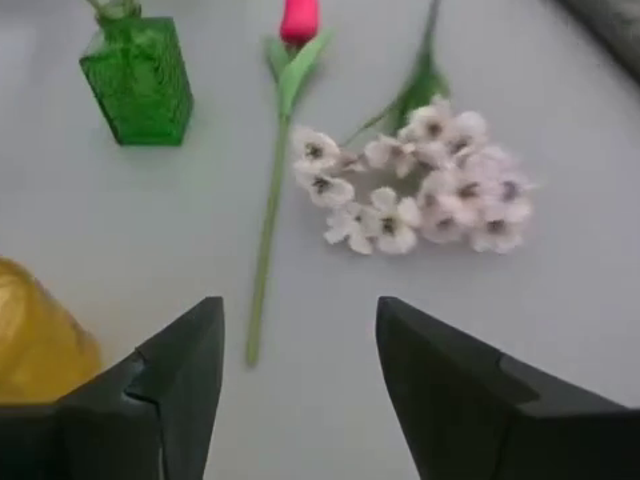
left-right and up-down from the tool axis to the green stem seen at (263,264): 1 cm to the left and 5 cm down.
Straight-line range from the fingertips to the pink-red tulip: 33 cm.
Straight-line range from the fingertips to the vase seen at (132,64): 23 cm.
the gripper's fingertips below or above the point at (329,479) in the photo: Above.
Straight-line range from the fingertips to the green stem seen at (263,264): 15 cm.
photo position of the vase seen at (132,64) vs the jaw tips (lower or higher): Higher.
